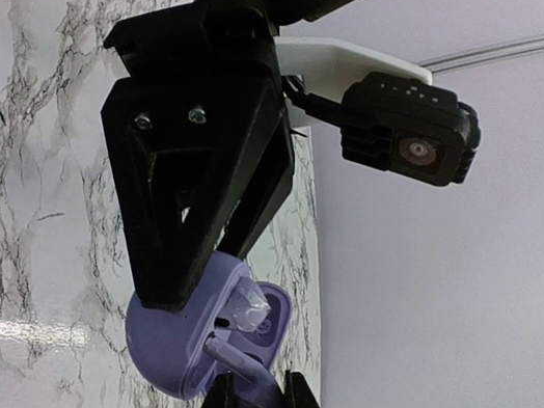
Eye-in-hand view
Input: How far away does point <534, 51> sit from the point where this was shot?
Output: 25.3 inches.
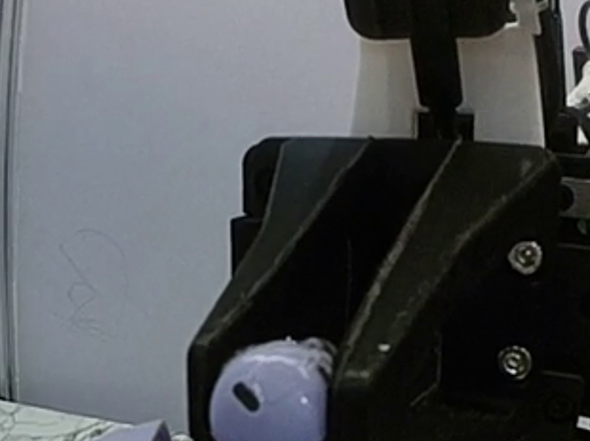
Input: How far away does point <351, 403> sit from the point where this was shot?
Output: 2.9 inches.
